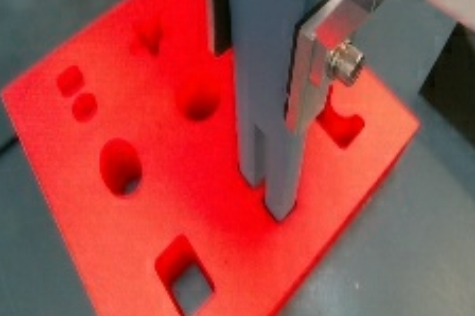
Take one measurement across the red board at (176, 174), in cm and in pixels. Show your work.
Actual size ≈ 23.8 cm
Edges: (41, 63), (301, 277)
Apparent size = √((301 - 41)² + (277 - 63)²) = 337 px
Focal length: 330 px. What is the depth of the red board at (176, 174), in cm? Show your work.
Distance from the camera = focal length · actual size / apparent size = 330 · 23.8 / 337 = 23.3 cm
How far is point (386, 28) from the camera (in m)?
0.345
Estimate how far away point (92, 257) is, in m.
0.208
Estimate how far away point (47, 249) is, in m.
0.262
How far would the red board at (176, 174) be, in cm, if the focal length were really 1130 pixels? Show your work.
Distance from the camera = focal length · actual size / apparent size = 1130 · 23.8 / 337 = 79.8 cm
